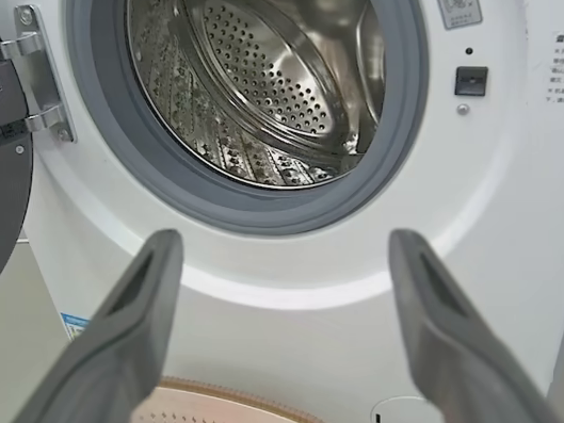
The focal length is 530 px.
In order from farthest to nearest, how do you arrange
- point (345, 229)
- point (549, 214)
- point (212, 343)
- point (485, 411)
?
1. point (212, 343)
2. point (345, 229)
3. point (549, 214)
4. point (485, 411)

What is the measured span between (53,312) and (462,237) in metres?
0.79

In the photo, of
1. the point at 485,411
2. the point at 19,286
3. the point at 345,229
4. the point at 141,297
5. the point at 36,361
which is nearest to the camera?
the point at 485,411

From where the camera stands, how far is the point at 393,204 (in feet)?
1.55

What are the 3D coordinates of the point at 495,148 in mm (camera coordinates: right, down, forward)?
(167, -50, 414)

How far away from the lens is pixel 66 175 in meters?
0.59

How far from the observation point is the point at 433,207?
46.0 centimetres

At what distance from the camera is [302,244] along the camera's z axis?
53.4 centimetres

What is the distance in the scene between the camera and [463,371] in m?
0.08

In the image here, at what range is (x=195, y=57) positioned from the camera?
2.914 ft

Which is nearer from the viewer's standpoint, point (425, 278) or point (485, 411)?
point (485, 411)

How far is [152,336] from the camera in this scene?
0.09 meters

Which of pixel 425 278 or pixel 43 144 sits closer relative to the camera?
pixel 425 278

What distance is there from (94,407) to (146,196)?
0.52 metres

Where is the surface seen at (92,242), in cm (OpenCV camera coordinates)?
(-22.6, 3.6, 62.0)

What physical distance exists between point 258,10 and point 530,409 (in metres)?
0.83

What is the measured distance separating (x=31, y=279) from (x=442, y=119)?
93.3 cm

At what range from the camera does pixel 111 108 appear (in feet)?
1.77

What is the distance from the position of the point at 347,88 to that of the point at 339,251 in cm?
39.7

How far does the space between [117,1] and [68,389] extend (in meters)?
0.52

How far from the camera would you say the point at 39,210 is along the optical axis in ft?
2.05

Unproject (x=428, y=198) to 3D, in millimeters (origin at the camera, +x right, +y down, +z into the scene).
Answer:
(126, -11, 458)

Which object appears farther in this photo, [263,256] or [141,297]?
[263,256]
